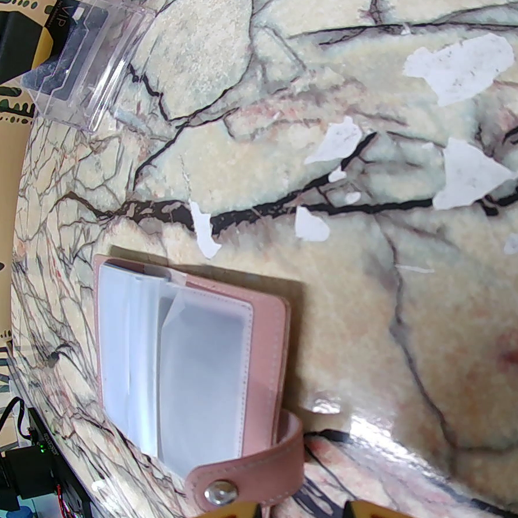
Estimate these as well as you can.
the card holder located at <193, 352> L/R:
left
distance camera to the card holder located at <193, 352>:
6.0 inches
